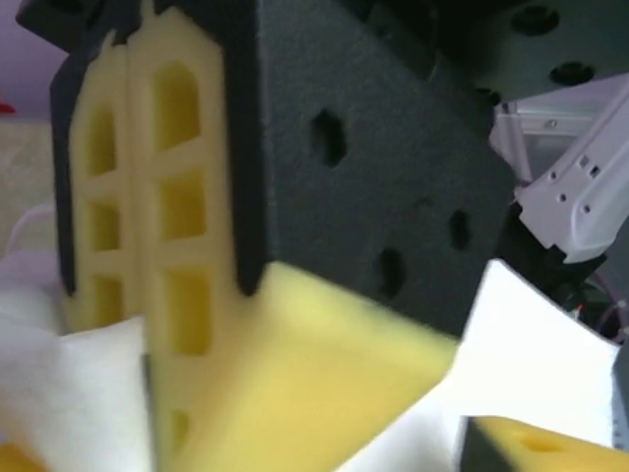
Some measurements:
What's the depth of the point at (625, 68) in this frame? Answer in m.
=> Close to 0.09m.
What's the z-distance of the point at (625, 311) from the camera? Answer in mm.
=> 562mm, roughly.
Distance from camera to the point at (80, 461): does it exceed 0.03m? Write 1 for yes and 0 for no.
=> 1
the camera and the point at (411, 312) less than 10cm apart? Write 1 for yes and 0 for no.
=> 1
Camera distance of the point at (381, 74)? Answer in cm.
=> It's about 7cm away.
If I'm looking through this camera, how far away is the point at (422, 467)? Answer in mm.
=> I'd estimate 101mm.
